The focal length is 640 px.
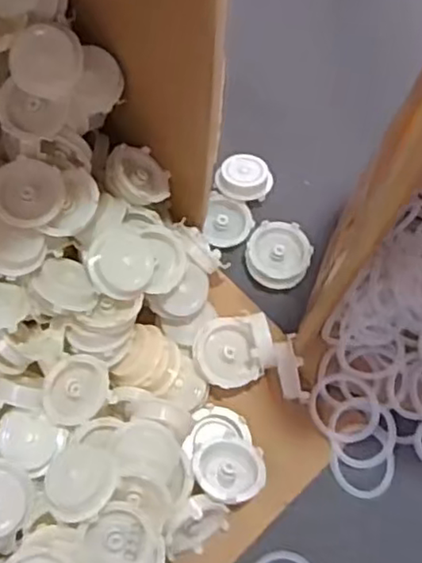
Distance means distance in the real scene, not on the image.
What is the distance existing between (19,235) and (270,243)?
0.258 m

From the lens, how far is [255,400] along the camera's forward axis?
1.963 feet

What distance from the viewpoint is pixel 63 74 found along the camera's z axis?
0.472 m

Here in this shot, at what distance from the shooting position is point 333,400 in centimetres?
58.9

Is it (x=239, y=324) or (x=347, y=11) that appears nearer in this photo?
(x=239, y=324)

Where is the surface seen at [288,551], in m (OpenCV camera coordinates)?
(0.061, 0.221, 0.562)

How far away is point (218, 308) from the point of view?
0.623m

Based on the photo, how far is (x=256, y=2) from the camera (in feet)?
2.707

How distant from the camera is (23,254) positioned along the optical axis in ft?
1.607

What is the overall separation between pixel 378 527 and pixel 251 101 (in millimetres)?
509

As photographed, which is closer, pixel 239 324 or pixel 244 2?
pixel 239 324

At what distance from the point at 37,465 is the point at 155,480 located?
9.3 cm

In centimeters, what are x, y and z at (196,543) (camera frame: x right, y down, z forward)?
(-1.4, 21.2, 54.5)

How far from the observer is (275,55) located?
808 millimetres

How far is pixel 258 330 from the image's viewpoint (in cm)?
56.0

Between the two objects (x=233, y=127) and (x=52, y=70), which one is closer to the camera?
(x=52, y=70)

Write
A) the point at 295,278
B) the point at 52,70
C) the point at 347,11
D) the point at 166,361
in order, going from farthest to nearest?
the point at 347,11 > the point at 295,278 > the point at 166,361 > the point at 52,70

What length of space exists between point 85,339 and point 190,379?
0.346ft

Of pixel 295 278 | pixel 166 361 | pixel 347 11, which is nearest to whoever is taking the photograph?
pixel 166 361

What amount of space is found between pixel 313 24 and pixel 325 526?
1.875 ft

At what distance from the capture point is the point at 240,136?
2.662ft

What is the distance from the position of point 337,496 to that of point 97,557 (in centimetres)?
21.4

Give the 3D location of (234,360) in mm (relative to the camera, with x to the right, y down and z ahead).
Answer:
(19, 68, 577)
